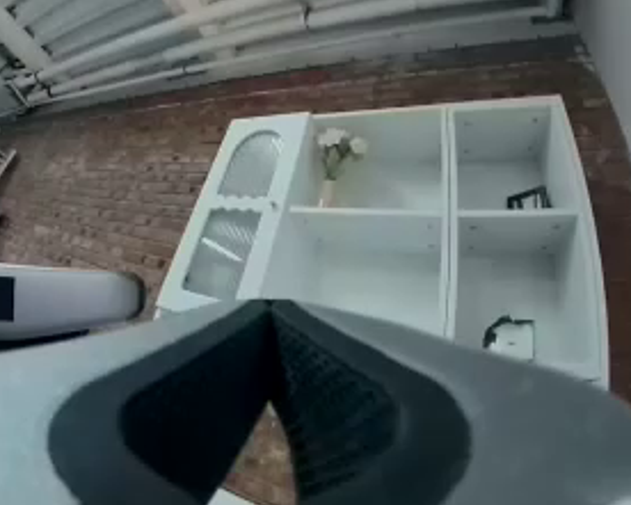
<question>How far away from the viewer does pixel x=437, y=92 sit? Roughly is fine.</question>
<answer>Approx. 134 centimeters.</answer>
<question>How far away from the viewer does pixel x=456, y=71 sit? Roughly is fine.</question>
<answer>Approx. 134 centimeters.</answer>
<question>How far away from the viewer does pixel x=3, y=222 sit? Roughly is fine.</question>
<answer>Approx. 211 centimeters.</answer>
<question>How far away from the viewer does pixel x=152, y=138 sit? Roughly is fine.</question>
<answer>Approx. 189 centimeters.</answer>
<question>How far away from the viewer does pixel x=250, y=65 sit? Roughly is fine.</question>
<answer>Approx. 176 centimeters.</answer>
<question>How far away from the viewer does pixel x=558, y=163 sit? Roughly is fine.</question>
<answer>Approx. 80 centimeters.</answer>
